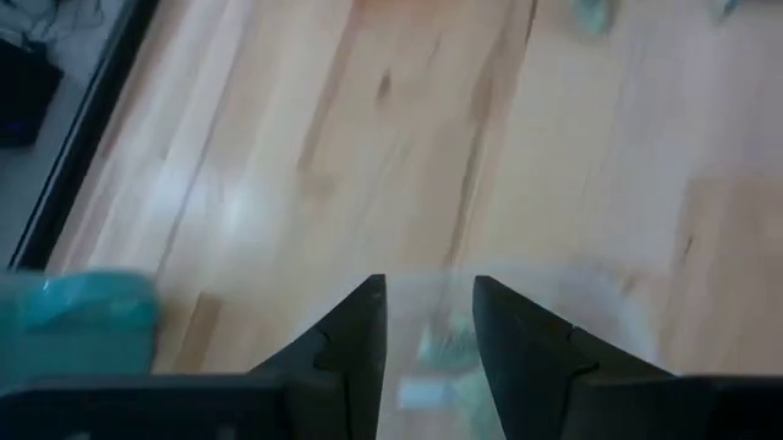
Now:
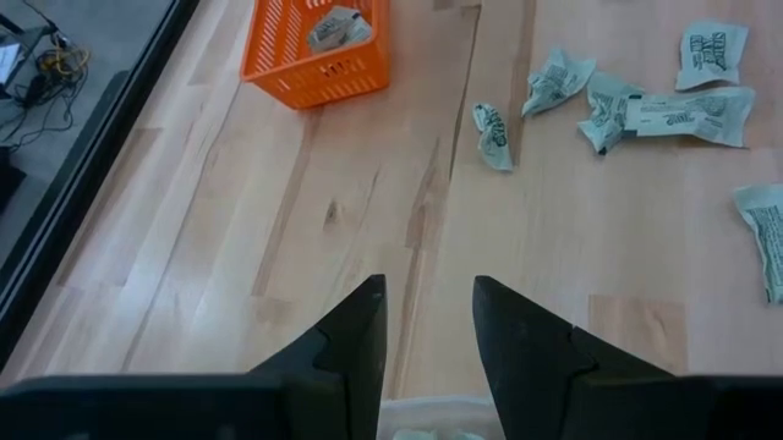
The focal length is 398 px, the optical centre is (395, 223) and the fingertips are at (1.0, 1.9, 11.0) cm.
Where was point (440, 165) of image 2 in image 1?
[516, 25]
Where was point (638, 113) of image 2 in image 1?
out of view
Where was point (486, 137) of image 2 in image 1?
out of view
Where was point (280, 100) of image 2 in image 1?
out of view
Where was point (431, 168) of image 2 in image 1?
[504, 31]
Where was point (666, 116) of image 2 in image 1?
out of view
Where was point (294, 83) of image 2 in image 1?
out of view
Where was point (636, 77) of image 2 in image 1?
out of view
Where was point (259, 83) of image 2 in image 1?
out of view
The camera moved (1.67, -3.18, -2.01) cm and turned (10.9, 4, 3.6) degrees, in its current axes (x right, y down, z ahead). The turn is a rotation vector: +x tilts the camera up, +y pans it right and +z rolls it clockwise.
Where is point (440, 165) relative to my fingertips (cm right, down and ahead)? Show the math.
In image 1: (516, 25)
Lens distortion: small
With the camera's turn undone = (516, 25) rotated by (-10.9, -4, -3.6) degrees = (470, 109)
Disparity in y = 109 - 165 = -56 px
Pixels from centre = 109 - 223 = -114 px
Depth = (focal length * move down - pixels from centre * move ahead) / disparity = (398 * (-3.18) - (-114) * (-2.01)) / (-56) = (-1265.64 - 229.14) / (-56) = -1494.78 / (-56) = 26.7 cm
Right of the camera = (x - centre x) * depth / focal length = (440 - 395) * 26.7 / 398 = 3.0 cm
Down from the camera = (y - centre y) * depth / focal length = (165 - 223) * 26.7 / 398 = -3.9 cm
From the fingertips = (right, down, depth) - fingertips = (3.0, -3.9, 26.7) - (1.0, 1.9, 11.0) = (2.0, -5.8, 15.7) cm
Between the fingers? no
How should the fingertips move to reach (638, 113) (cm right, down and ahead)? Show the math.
In image 1: out of view, so can't triangulate
Depth ≈ 23.5 cm
Right of the camera ≈ 14.5 cm
Down from the camera ≈ -6.6 cm
From the fingertips = (right, down, depth) - fingertips = (14.5, -6.6, 23.5) - (1.0, 1.9, 11.0) = (13.5, -8.5, 12.5) cm
Between the fingers? no
